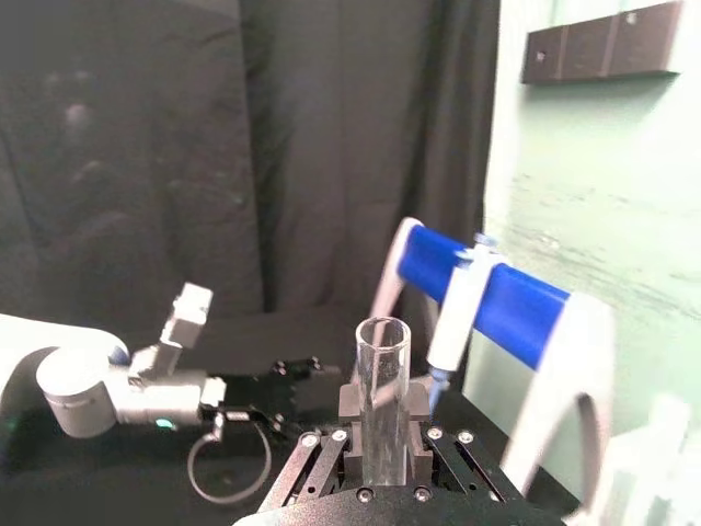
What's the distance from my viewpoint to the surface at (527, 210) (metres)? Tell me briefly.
The surface at (527, 210) is at a depth of 0.869 metres.
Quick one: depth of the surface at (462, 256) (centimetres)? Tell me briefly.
In camera coordinates, the surface at (462, 256) has a depth of 40.3 centimetres.
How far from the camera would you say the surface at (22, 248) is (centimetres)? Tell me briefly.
In this image, the depth of the surface at (22, 248) is roughly 71.5 centimetres.
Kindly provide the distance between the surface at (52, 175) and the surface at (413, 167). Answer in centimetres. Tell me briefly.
A string stretched from the surface at (52, 175) to the surface at (413, 167) would measure 65.1 centimetres.
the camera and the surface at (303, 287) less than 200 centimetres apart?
Yes
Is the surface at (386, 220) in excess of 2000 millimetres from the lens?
No
